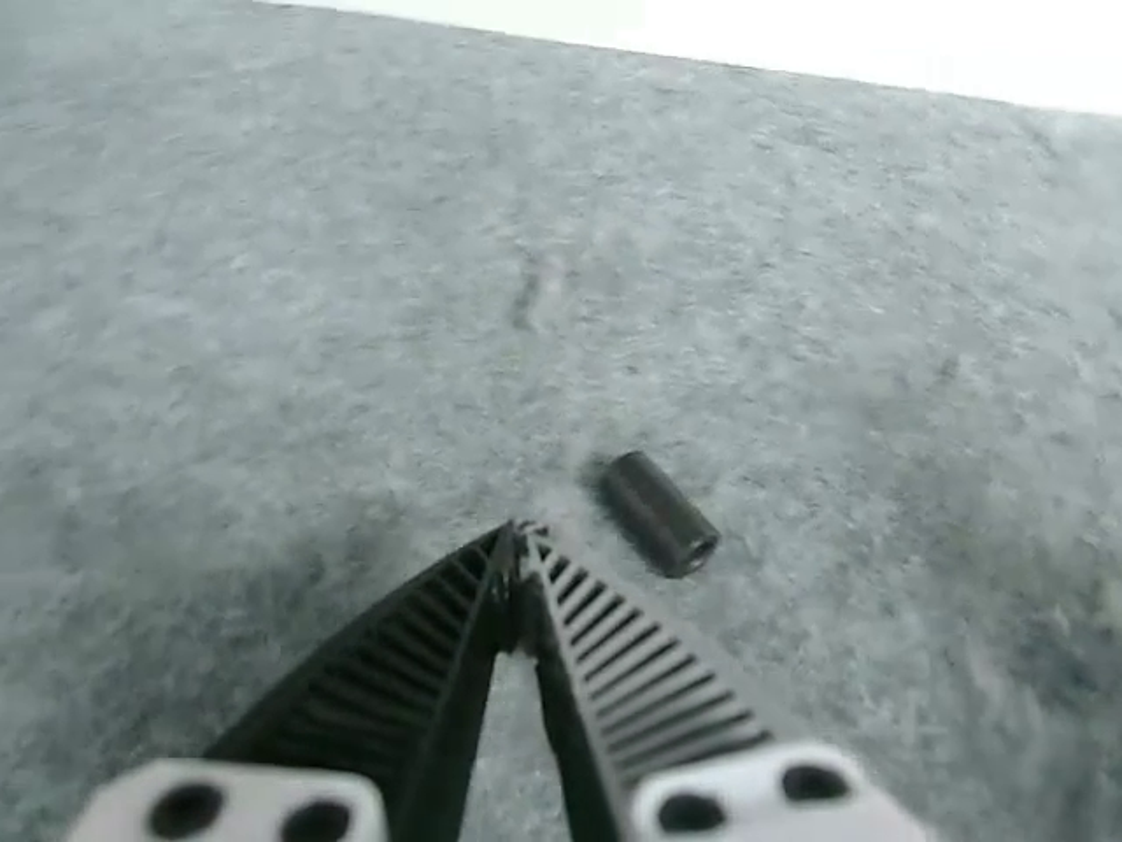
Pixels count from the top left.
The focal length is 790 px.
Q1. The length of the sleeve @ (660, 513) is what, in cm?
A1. 3.6 centimeters or so.

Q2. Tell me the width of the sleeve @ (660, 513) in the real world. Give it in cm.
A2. I'd estimate 1.8 centimeters.

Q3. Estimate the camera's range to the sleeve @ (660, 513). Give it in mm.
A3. 211 millimeters from the camera.

